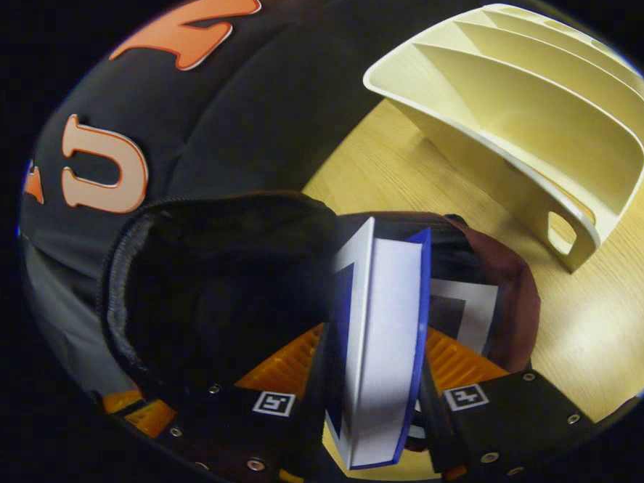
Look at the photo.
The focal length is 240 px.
Q: Find the real distance, not the image one, between the surface at (x=369, y=310) and the blue-covered book at pixel (x=386, y=293). Reply in plain English.
A: Roughly 1.1 cm in a straight line.
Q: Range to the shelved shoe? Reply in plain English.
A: I can't see the shelved shoe here.
